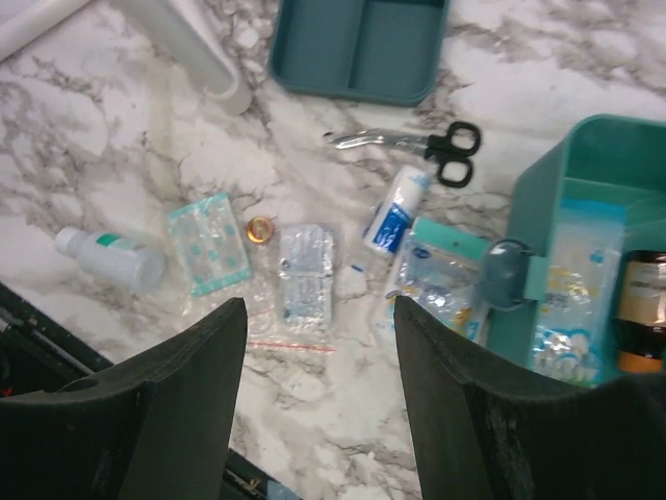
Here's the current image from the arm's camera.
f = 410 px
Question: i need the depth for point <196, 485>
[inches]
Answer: 3.6 inches

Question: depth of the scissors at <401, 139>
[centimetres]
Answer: 38.9 centimetres

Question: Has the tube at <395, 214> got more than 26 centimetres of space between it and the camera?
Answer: yes

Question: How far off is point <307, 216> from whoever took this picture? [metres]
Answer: 0.399 metres

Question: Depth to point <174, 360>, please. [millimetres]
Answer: 89 millimetres

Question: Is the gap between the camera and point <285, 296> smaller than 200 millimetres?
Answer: no

